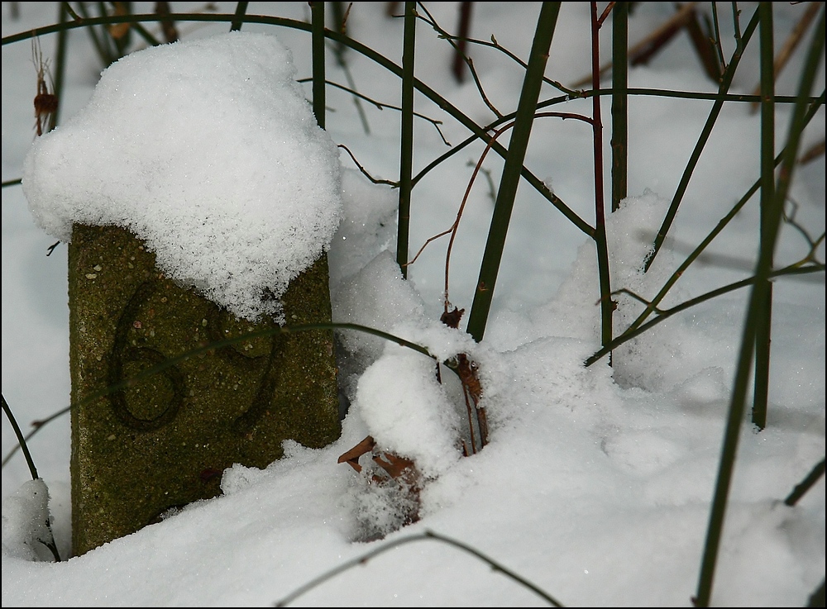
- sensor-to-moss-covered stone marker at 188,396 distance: 26 in
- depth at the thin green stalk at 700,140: 25 in
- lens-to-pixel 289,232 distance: 26 in
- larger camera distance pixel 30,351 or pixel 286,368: pixel 30,351
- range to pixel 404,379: 23 in
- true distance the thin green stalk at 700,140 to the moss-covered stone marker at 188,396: 14 in
